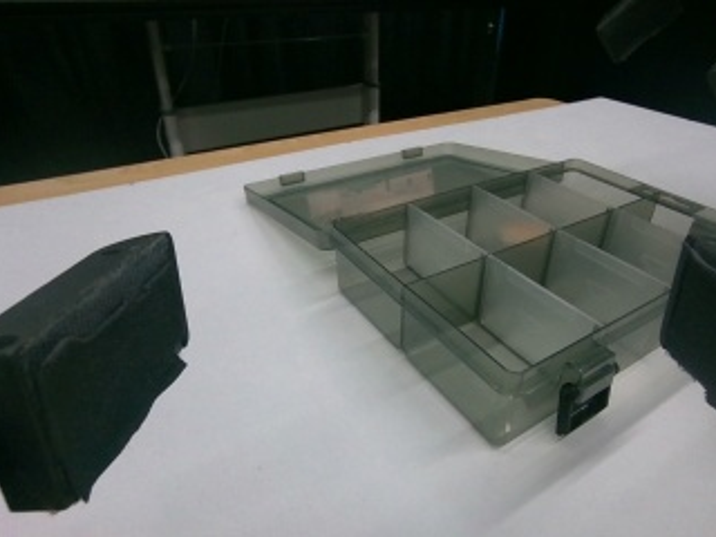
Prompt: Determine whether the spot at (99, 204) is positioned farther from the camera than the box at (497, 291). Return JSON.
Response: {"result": true}

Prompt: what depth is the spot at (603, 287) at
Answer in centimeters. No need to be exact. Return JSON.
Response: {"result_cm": 23}

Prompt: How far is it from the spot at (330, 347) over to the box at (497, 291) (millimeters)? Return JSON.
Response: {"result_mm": 83}

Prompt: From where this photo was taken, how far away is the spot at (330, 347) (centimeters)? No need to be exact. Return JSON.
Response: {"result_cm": 23}

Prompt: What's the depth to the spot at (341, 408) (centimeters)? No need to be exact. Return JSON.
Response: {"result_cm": 20}

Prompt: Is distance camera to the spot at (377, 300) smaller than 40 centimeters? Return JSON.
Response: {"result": true}

